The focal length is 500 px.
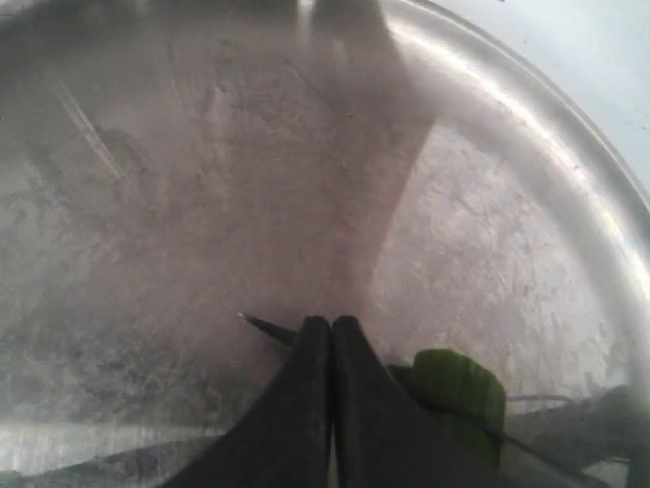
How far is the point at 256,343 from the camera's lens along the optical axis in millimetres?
129

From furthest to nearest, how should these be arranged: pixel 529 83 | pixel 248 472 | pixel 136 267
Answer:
pixel 529 83, pixel 136 267, pixel 248 472

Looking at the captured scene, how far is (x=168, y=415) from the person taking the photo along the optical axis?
0.388 feet

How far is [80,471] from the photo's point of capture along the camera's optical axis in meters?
0.110

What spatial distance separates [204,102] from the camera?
142mm

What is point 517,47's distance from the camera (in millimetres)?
196

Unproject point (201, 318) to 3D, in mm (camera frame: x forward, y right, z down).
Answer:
(126, -31, 25)

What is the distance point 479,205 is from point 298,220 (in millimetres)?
61

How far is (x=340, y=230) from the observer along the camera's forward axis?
0.145m

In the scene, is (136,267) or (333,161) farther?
(333,161)

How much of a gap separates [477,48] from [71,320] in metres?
0.146

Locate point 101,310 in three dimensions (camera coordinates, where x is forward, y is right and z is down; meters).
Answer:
(0.120, -0.053, 0.021)

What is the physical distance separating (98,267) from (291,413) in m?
0.070

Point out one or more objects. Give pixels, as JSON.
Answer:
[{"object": "vegetable", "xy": [458, 392]}]

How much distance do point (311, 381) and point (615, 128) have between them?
176 millimetres

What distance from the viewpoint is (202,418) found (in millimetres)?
120

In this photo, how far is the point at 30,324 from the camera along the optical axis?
0.378ft

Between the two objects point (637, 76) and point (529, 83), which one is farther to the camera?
point (637, 76)
